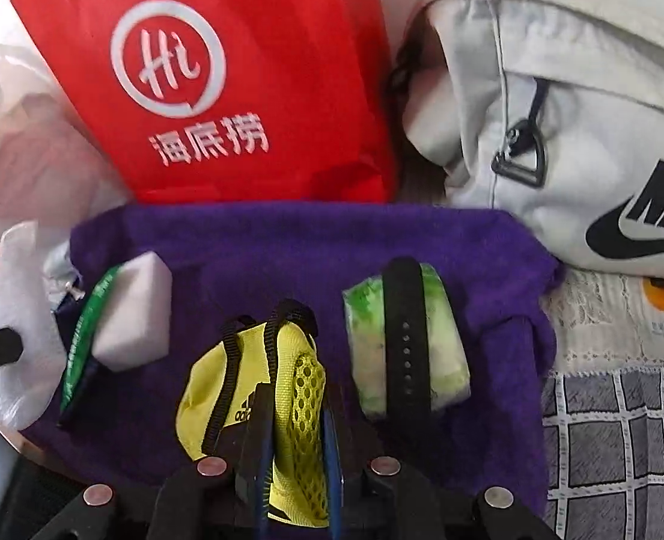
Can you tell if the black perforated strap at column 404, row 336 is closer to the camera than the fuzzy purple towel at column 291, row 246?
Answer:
yes
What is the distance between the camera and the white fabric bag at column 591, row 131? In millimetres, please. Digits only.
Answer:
155
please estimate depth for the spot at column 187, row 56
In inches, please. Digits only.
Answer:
7.2
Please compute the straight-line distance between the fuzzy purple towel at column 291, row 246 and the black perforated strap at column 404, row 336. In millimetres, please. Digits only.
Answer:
119
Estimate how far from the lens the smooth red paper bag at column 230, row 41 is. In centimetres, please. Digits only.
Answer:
17.4
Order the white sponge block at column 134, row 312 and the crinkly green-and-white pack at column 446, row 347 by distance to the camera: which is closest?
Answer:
crinkly green-and-white pack
